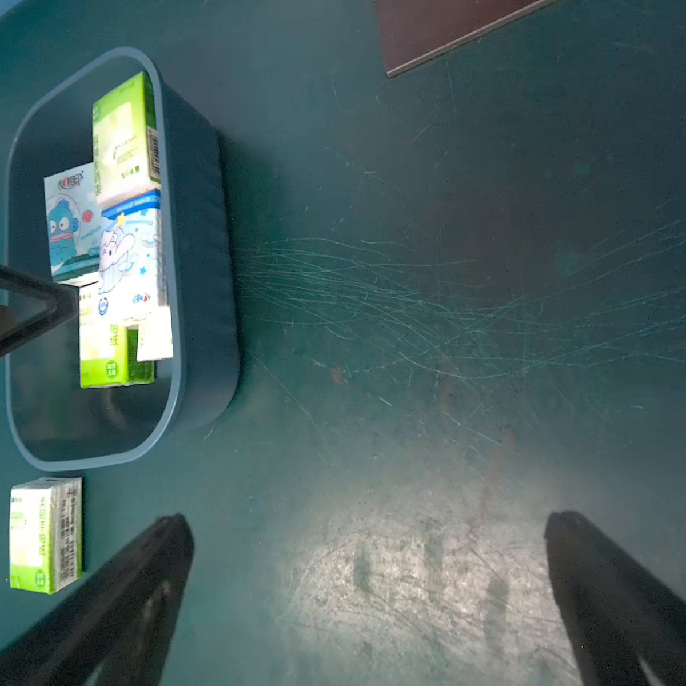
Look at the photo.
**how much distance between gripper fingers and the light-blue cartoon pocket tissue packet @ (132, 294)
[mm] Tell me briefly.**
218 mm in a straight line.

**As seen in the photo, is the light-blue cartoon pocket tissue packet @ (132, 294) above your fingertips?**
Yes.

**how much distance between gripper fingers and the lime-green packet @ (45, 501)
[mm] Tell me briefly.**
333 mm in a straight line.

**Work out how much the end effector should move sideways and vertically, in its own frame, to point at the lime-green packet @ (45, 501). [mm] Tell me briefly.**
Move 249 mm to the left and 163 mm down.

